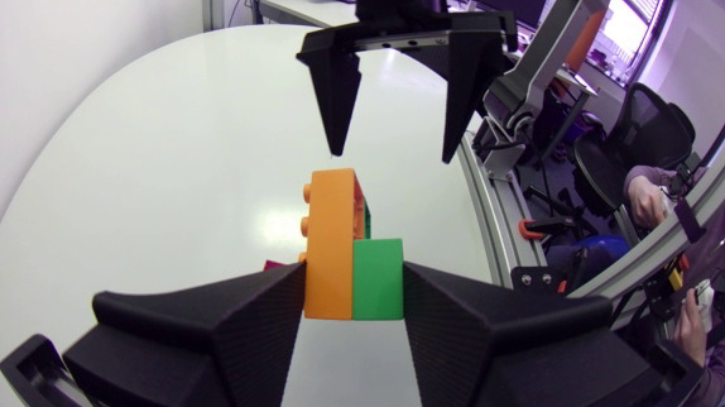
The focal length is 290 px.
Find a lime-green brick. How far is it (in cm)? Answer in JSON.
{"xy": [377, 252], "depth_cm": 10.1}
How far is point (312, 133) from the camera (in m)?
0.47
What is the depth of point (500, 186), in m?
0.40
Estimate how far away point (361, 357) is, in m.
0.26
